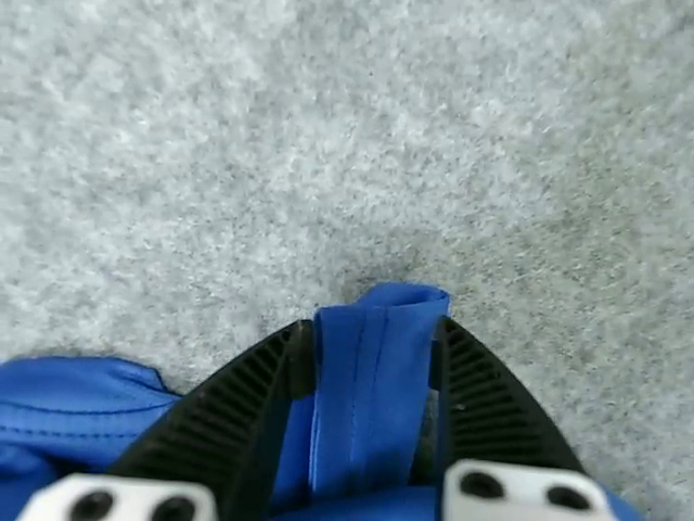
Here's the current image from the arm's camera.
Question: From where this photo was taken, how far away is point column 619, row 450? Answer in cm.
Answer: 17.0

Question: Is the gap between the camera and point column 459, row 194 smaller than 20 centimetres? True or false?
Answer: True.

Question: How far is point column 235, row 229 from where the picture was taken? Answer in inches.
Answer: 5.5

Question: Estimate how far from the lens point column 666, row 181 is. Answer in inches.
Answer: 5.3

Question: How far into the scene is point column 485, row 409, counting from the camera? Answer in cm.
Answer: 9.4

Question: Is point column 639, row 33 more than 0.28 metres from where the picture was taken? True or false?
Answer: False.

